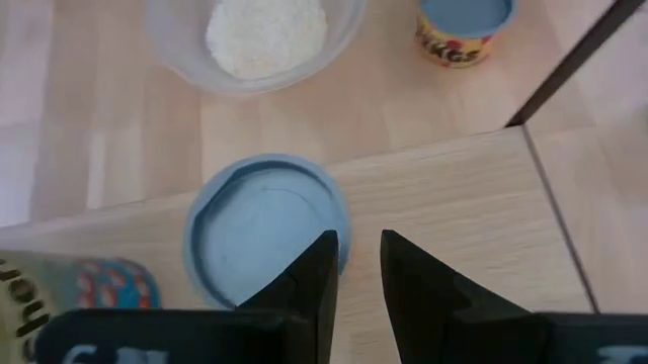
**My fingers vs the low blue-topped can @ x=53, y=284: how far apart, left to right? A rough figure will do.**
Left 4 in.

